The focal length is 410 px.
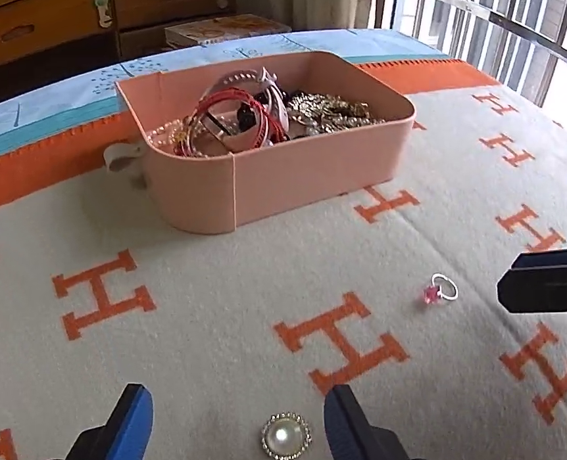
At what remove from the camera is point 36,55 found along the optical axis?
2.730 feet

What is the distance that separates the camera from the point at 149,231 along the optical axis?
21.8 cm

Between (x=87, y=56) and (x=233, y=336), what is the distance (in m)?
1.025

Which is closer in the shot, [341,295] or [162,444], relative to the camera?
[162,444]

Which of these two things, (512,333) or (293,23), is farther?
(293,23)

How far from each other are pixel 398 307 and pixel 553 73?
2.300 ft

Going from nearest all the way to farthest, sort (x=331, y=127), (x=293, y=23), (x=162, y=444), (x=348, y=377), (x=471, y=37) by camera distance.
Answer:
(x=162, y=444), (x=348, y=377), (x=331, y=127), (x=471, y=37), (x=293, y=23)

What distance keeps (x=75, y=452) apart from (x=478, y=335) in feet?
0.604

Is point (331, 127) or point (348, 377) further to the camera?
point (331, 127)

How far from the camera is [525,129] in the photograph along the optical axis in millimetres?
370

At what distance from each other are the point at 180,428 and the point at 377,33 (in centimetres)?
59.3

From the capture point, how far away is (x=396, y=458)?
7.6cm

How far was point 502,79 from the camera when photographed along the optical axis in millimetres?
710

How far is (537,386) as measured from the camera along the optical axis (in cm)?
16.3

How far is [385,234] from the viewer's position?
229 mm

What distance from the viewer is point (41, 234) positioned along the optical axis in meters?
0.212

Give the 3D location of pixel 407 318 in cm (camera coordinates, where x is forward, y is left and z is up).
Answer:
(18.8, -6.2, -4.2)

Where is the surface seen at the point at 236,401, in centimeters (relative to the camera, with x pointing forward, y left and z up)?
(15.2, 1.8, -6.9)

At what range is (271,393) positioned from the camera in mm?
156

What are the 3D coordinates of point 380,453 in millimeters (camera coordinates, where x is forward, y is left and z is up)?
(78, -23, -48)

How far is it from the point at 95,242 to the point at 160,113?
0.125 metres

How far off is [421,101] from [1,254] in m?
0.379

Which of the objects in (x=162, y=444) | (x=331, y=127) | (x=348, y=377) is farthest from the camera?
(x=331, y=127)
